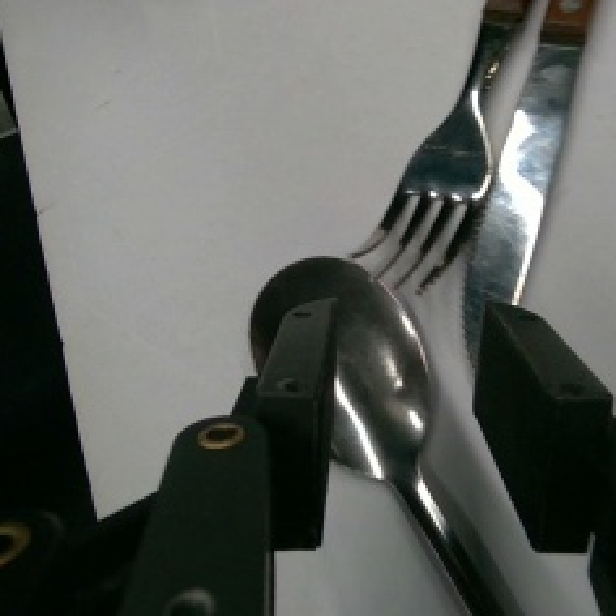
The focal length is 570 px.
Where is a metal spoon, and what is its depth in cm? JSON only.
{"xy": [382, 385], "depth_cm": 11.1}
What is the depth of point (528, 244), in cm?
13.9
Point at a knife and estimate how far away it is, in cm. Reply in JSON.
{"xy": [499, 257], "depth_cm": 13.8}
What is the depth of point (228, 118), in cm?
18.2
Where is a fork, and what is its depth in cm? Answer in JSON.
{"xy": [450, 168], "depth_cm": 15.3}
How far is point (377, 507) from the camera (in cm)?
11.9
